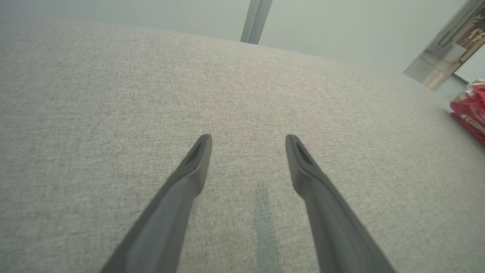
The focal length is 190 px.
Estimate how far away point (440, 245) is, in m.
0.141
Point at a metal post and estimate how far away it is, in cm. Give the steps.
Pixel: (257, 19)
Endpoints: (245, 18), (265, 23)
Size in pixels = sqrt((265 - 245)^2 + (23 - 18)^2) = 21 px
Actual size: about 6.7 cm
Distance = focal length * actual size / size in pixels = 190 * 6.7 / 21 = 60.6 cm
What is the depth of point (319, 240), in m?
0.064
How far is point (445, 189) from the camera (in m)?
0.186
